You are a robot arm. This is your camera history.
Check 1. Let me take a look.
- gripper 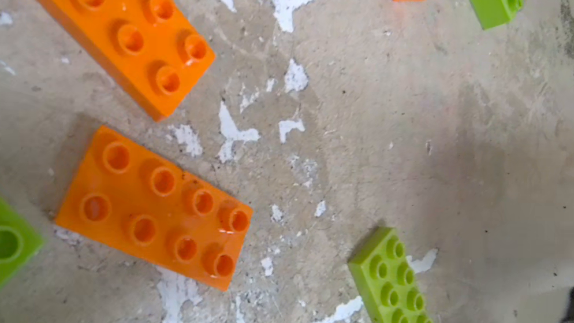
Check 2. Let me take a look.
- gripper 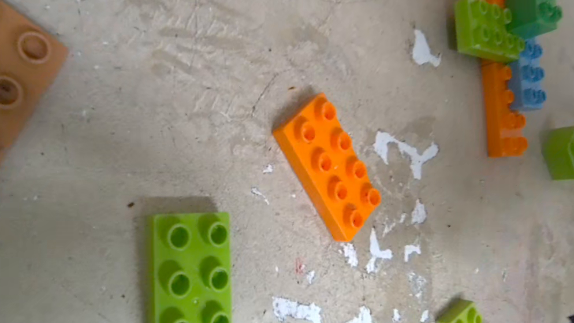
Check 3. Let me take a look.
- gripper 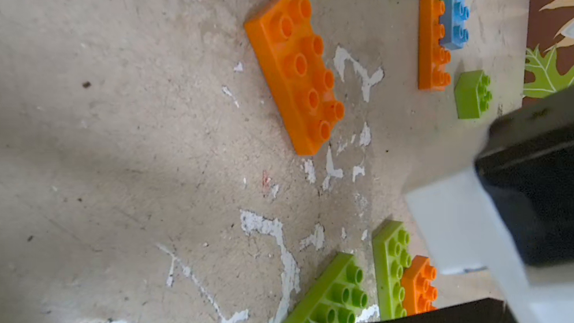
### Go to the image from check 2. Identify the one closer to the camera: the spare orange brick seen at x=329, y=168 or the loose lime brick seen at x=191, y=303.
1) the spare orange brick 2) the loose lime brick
2

